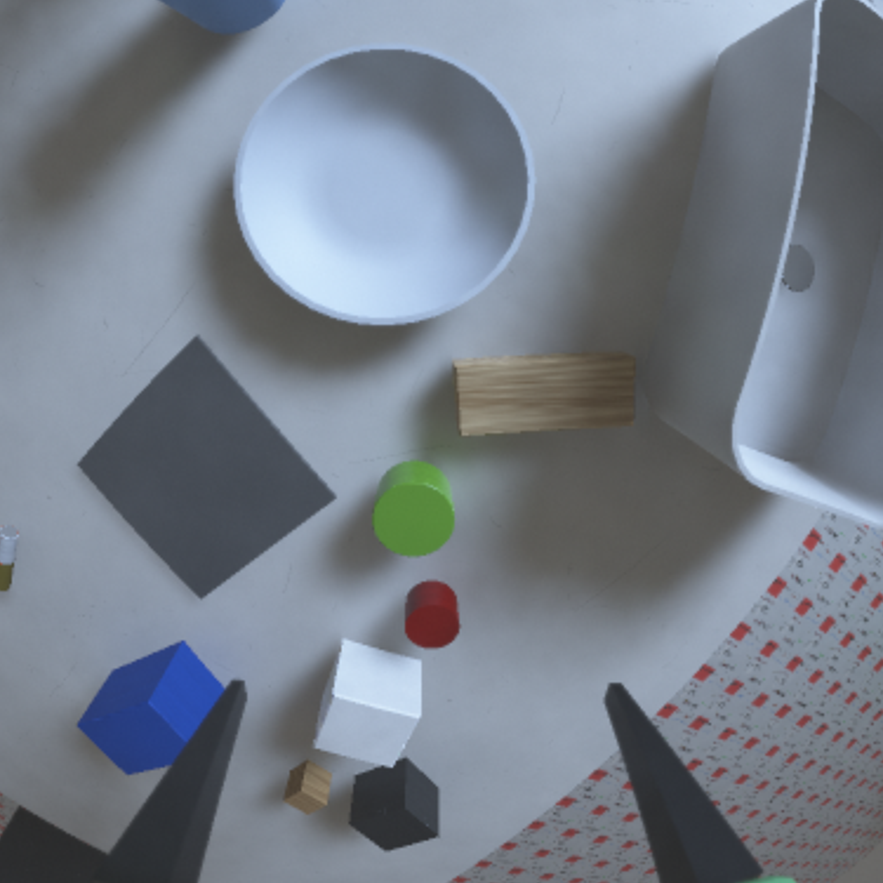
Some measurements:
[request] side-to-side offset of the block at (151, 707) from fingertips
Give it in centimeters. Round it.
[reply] 15 left
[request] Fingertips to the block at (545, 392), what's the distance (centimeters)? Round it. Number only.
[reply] 15
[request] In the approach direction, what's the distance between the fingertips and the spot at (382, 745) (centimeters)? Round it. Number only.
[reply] 9
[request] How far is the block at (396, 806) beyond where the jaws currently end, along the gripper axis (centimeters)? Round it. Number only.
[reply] 9
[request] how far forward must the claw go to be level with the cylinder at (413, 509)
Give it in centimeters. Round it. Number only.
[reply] 11
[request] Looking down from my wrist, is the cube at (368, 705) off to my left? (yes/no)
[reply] yes
